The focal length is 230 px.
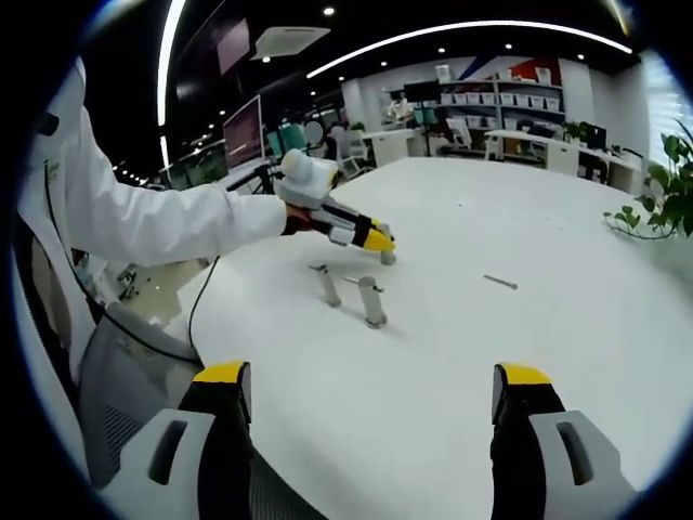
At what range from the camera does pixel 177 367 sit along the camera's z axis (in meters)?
0.222

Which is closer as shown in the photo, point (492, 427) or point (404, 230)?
point (492, 427)

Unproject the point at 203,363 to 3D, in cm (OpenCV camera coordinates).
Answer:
(-23.5, 14.6, 26.3)

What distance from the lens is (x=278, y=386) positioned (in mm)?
222

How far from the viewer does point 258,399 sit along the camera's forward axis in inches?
8.23

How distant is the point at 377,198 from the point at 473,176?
370 millimetres

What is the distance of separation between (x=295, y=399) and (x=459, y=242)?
0.351 m

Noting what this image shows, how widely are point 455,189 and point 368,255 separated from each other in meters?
0.387

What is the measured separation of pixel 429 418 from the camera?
165mm

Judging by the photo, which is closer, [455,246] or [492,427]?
[492,427]

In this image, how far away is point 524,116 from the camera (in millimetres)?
3066

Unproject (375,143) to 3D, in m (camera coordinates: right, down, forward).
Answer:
(0.243, -1.987, 3.375)

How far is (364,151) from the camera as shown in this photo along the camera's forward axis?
3.503 meters

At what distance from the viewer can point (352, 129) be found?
151.85 inches

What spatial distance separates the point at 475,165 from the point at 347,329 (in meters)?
0.892

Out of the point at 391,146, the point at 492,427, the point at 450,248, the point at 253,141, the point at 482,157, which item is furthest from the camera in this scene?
the point at 482,157

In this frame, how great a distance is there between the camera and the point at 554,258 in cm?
28.5

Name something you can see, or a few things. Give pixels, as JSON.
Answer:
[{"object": "grey chair", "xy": [131, 391]}]
